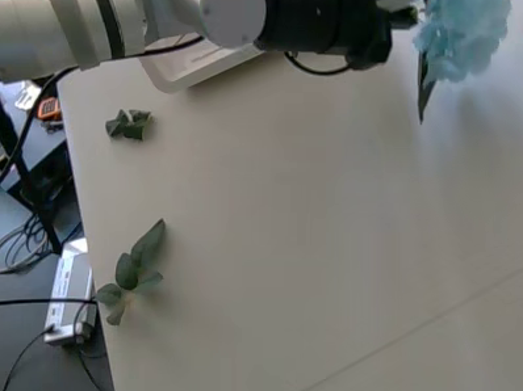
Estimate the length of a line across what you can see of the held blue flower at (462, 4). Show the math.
Real size ~ 8.9 cm
Opposite edges: (427, 0), (510, 10)
Apparent size = sqrt((510 - 427)**2 + (10 - 0)**2) = 84 px
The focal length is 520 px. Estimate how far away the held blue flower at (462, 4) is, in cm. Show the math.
Depth = focal length * real size / apparent size = 520 * 8.9 / 84 = 55.1 cm
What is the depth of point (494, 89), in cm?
61.0
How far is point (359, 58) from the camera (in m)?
0.575
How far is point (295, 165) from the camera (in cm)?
64.1
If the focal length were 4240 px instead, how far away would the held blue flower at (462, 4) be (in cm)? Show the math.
Depth = focal length * real size / apparent size = 4240 * 8.9 / 84 = 449.2 cm
